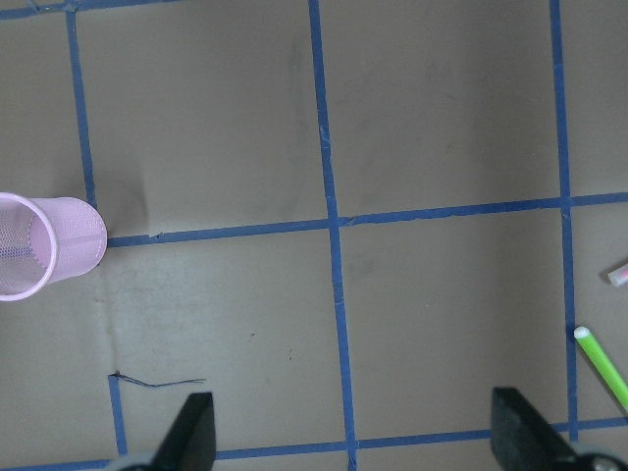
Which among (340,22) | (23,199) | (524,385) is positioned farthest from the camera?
(524,385)

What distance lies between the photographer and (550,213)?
1.524 feet

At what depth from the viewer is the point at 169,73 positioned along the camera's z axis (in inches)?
17.97

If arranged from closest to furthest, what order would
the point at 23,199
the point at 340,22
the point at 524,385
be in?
the point at 23,199 → the point at 340,22 → the point at 524,385

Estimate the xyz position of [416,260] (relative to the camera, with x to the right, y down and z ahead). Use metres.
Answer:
(0.103, 0.026, 0.470)

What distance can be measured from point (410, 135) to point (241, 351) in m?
0.283

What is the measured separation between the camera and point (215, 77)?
1.497 feet

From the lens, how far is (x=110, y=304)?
47.7 centimetres

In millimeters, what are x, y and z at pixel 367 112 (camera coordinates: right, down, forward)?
(52, -124, 458)

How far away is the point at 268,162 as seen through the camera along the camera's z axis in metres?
0.463

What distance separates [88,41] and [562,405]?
616 mm

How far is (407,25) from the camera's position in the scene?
450mm

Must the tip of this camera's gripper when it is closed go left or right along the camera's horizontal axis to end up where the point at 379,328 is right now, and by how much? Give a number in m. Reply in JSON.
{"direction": "right", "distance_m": 0.054}

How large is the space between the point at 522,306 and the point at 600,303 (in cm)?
8.1

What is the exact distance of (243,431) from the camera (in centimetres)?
48.8

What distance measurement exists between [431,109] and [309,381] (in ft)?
1.006

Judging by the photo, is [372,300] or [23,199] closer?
[23,199]

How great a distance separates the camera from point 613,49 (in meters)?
0.450

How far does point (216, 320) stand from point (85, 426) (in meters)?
0.185

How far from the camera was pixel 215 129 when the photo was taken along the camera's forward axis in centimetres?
46.1

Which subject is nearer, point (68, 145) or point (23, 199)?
point (23, 199)

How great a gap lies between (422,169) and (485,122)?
78 mm

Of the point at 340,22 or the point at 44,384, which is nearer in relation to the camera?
the point at 340,22

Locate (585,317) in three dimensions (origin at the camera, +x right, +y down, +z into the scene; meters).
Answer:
(0.280, 0.085, 0.473)

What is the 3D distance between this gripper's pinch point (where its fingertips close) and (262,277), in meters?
0.321

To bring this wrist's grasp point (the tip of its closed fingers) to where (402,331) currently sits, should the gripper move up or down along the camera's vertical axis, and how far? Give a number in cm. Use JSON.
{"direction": "down", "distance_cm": 4.2}

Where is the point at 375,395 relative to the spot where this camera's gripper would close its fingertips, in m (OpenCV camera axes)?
(0.051, 0.112, 0.323)
